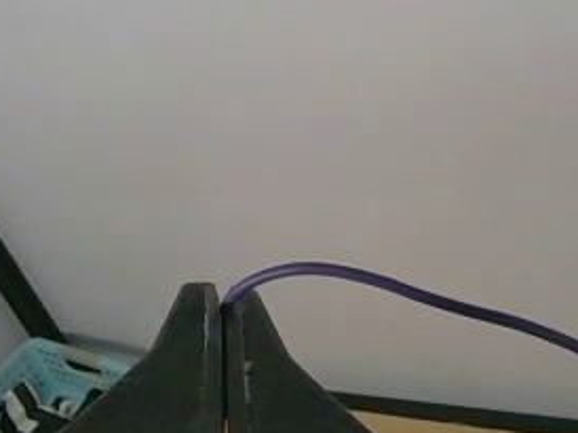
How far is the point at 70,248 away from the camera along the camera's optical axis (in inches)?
41.01

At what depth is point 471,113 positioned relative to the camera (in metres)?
0.66

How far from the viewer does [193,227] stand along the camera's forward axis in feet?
2.96

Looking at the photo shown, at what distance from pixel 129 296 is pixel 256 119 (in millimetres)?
391

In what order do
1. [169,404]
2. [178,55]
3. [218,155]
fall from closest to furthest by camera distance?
1. [169,404]
2. [178,55]
3. [218,155]

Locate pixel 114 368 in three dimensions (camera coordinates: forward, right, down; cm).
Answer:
(101.5, -21.5, 18.7)

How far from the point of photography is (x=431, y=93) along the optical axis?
2.169 ft

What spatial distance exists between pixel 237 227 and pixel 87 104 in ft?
0.66

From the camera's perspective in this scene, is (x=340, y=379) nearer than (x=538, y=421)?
No

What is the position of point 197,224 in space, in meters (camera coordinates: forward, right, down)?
(0.898, -0.100, 0.009)

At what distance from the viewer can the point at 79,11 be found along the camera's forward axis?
766mm

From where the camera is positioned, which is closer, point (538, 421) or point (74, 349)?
point (538, 421)

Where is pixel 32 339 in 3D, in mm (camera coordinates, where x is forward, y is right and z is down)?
(1134, -356, 169)

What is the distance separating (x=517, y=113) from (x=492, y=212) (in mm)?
106

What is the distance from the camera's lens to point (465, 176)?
2.298ft

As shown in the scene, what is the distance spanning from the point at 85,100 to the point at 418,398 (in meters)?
0.48

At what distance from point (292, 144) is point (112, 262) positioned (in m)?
0.36

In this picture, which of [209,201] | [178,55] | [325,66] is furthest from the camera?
[209,201]

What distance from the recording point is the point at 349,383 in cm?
96.7

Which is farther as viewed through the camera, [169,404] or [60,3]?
[60,3]

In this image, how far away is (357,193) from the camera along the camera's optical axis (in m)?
0.77

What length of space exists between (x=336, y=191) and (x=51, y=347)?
536 millimetres

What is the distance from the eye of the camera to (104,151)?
88.3 cm
